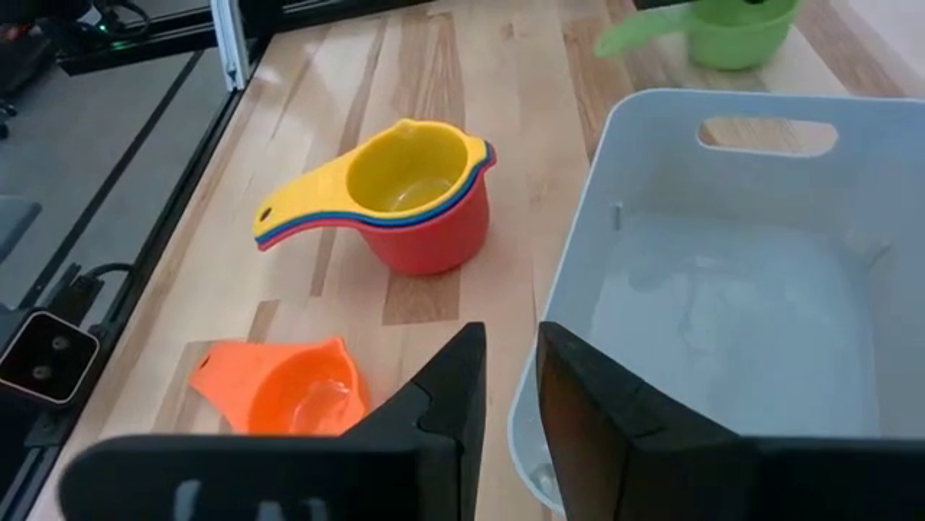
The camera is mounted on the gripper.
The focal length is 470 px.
How far do you have to raise or lower the gripper, in its own frame, to point straight at the orange cup at pixel (x=286, y=390)?
A. up by 9cm
B. down by 9cm
B
Could you tell me how far to the left or right the orange cup at pixel (x=286, y=390) is from the fingers?
A. right by 11cm
B. left by 11cm
B
how far ahead of the gripper tips is the orange cup at pixel (x=286, y=390) along its axis
A. 7cm
B. 17cm
C. 11cm
D. 27cm
C
